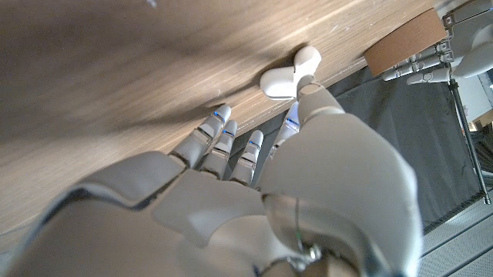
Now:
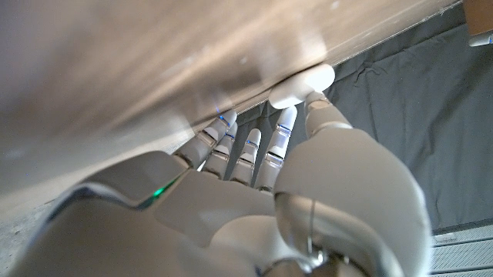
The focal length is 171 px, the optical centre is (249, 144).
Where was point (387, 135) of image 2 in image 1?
hidden
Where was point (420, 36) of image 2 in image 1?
[336, 91]
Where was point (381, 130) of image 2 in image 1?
hidden
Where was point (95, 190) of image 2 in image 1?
on the gripper
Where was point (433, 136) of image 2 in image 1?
hidden
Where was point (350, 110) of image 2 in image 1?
hidden
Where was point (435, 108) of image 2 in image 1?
hidden
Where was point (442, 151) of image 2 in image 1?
hidden
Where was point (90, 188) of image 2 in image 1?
on the gripper
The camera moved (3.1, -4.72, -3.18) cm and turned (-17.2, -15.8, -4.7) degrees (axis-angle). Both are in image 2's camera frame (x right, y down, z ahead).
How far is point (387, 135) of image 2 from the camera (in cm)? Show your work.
Match in image 1: hidden, so can't triangulate
Depth by eye ≈ 69.4 cm
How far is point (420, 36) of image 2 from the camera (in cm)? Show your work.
Match in image 1: (336, 91)
Lens distortion: small, but non-square pixels can throw off triangulation
Depth by eye ≈ 59.7 cm
